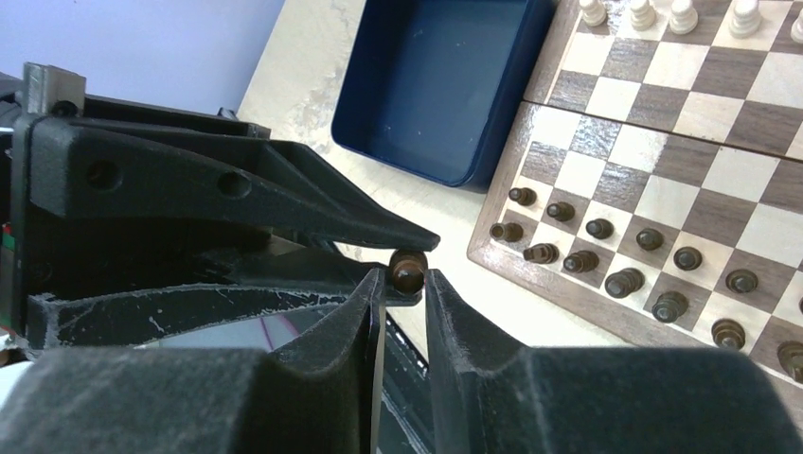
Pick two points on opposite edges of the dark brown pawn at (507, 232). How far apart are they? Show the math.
True size ≈ 2.7 cm
Edge pixels: (490, 232), (523, 232)
Size in pixels = 523 - 490 = 33 px
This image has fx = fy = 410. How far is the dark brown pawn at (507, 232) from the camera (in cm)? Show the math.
Distance from the camera = focal length * true size / size in pixels = 410 * 2.7 / 33 = 33.5 cm
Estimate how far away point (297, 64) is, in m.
0.573
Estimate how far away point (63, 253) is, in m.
0.111
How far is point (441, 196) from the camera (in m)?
0.419
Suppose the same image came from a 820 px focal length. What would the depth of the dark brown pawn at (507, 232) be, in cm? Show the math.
Distance from the camera = focal length * true size / size in pixels = 820 * 2.7 / 33 = 67.1 cm
